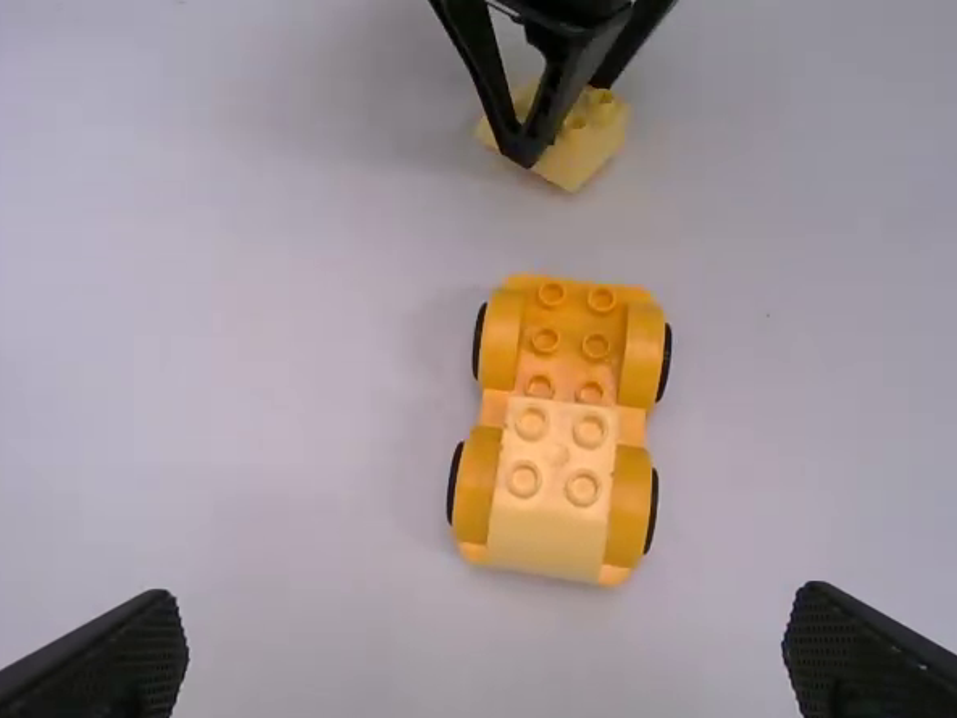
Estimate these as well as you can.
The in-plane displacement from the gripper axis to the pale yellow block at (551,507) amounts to 0.7 inches to the right and 1.1 inches down.
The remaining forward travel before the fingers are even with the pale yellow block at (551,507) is 2.7 inches.
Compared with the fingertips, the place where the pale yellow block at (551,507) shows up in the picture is higher.
